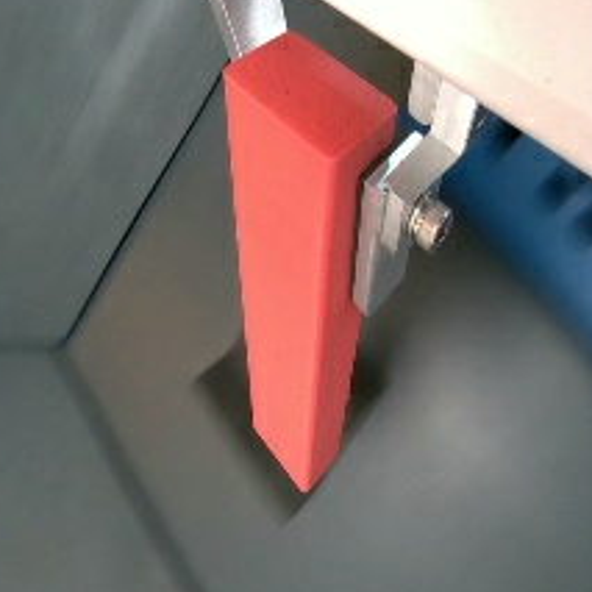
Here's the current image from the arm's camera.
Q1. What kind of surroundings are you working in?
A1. I am working over plain, smooth grey surfaces that meet at a corner.

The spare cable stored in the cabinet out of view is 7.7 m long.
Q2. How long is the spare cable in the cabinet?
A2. The spare cable is 7.7 m long.

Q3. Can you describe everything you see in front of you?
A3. A long red block with flat faces stands out in the middle of the view, with metal gripper parts on either side of it. Behind it are plain grey surfaces that meet at a corner. A blue object with dark openings and a pale panel are partly visible toward the upper right.

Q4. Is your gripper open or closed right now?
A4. It looks closed around an object, with a finger on each side.

Q5. Quick sanity check: the long red-orange rectangular block at pixel 304,270 more than 20 cm out from the camera? Reply YES or NO.
A5. NO.

